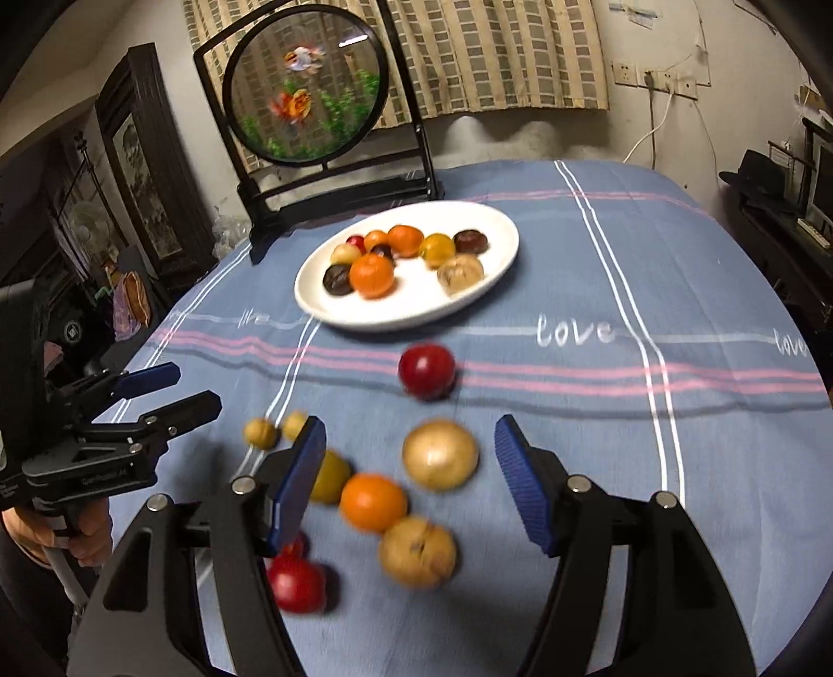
Operator: Does the small orange fruit at (371, 273) span less than 20mm in width? Answer in JSON.
Robot: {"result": false}
Operator: Okay, so there's the small orange fruit at (371, 273). Is the large orange at (374, 501) closer to the camera than that, or farther? Answer in JSON.
Robot: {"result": "closer"}
Operator: Which 3D move takes the yellowish fruit at (417, 553) to the large orange at (374, 501), stated as camera left/right, up/down and forward/back distances? Measure in millimeters. Use signs: + is right and up and forward. Answer in JSON.
Robot: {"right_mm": -23, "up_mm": 18, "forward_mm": 25}
Operator: If someone slid the yellowish fruit at (417, 553) over to the small orange fruit at (371, 273), would it travel up or down in the frame? Answer in JSON.
Robot: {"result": "up"}
